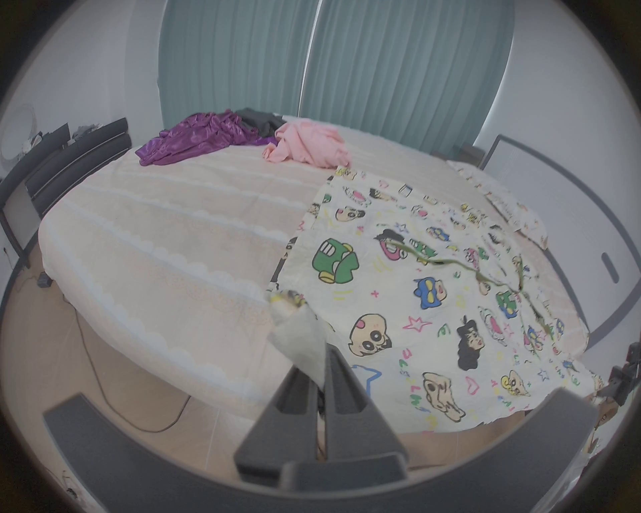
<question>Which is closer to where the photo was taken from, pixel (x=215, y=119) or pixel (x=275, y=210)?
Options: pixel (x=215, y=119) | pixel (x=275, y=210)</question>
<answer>pixel (x=275, y=210)</answer>
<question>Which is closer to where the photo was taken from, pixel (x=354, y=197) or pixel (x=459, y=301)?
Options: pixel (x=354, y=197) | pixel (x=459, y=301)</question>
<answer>pixel (x=459, y=301)</answer>
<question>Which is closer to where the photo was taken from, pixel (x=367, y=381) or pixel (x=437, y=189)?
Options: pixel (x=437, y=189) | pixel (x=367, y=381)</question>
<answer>pixel (x=367, y=381)</answer>
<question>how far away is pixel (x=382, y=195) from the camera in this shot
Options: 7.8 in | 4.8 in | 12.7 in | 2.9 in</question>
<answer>12.7 in</answer>
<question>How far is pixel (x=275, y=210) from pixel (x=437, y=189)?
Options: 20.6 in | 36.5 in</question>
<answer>20.6 in</answer>
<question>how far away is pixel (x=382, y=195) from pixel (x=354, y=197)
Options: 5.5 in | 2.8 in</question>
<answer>2.8 in</answer>
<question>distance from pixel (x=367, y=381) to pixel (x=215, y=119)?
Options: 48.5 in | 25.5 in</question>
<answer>25.5 in</answer>
